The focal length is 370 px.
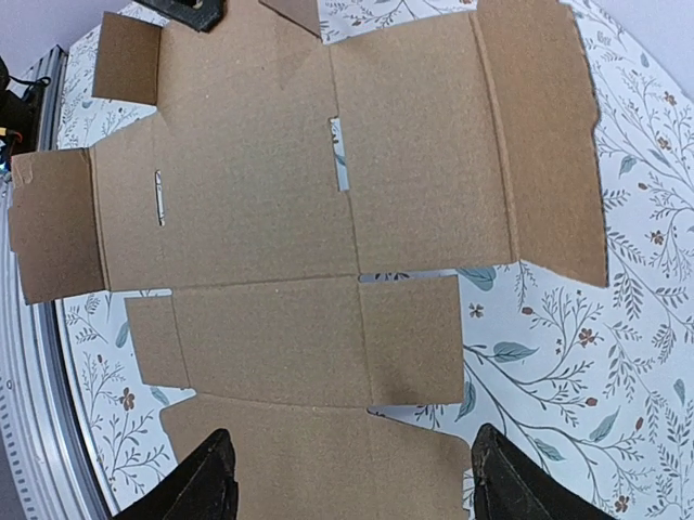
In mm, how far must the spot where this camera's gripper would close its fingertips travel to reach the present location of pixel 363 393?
62

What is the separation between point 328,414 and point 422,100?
0.141 metres

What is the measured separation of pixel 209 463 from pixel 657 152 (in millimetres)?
399

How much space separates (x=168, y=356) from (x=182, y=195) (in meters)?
0.093

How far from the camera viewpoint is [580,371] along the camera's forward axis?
0.218 meters

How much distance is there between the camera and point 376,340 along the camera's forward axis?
0.149 metres

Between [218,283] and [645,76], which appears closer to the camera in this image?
[218,283]

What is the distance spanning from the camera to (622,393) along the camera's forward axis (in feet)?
0.679

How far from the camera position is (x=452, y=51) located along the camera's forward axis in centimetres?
12.0

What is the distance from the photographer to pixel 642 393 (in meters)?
0.203

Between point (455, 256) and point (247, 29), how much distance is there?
14.1 cm

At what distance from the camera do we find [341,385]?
15.7 cm

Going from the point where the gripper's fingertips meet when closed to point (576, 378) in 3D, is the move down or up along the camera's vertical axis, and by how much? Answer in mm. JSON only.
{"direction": "down", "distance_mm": 32}

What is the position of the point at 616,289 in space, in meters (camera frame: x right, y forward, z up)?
(0.203, 0.230, -0.024)

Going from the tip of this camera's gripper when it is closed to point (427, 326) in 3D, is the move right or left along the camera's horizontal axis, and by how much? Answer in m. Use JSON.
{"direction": "right", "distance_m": 0.030}

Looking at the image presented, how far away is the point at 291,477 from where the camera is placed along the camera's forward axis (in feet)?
0.577

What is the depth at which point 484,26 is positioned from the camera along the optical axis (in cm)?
11.0

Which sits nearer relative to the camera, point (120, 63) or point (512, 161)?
point (512, 161)

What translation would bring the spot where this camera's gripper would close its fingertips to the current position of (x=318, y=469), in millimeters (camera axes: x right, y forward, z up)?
(-17, 76, -57)

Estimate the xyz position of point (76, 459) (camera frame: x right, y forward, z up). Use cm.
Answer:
(-26.2, 25.2, -19.4)

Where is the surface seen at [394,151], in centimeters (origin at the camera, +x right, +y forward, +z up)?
(1.7, 13.4, 4.0)

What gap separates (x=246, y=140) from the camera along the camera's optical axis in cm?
15.6

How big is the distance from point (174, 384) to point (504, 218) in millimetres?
196

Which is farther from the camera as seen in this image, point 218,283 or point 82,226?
point 82,226

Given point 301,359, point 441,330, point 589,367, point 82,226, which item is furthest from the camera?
point 589,367

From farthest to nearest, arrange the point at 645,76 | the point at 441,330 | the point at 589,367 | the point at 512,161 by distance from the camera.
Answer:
the point at 645,76 → the point at 589,367 → the point at 441,330 → the point at 512,161

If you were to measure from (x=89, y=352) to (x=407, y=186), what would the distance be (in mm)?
319
